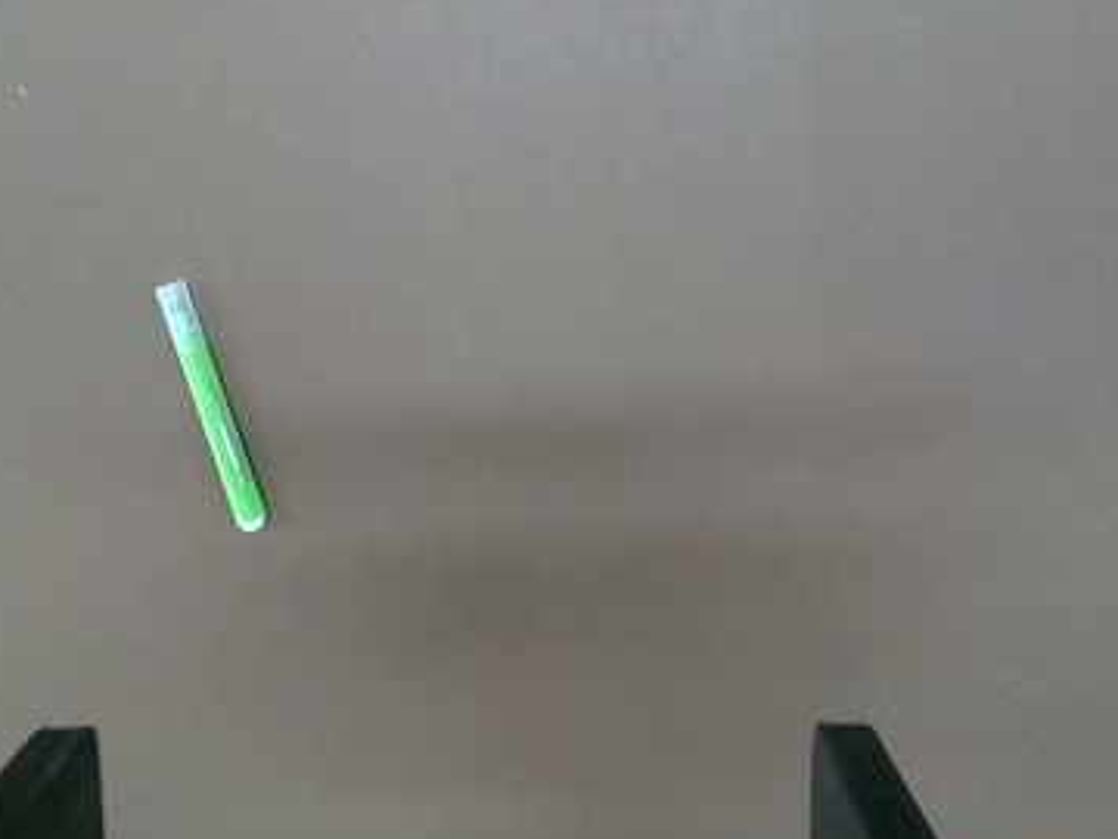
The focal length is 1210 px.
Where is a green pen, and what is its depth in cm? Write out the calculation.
Position in the image: (175, 299)
Edges: (169, 283), (256, 529)
Size in the image = √((256 − 169)² + (529 − 283)²) = 261 px
Physical size ≈ 13.1 cm
Distance from the camera = focal length × physical size ÷ size in the image = 1210 × 13.1 ÷ 261 = 60.7 cm
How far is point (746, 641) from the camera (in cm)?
61.2
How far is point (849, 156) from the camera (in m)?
0.572
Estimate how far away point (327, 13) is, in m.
0.573
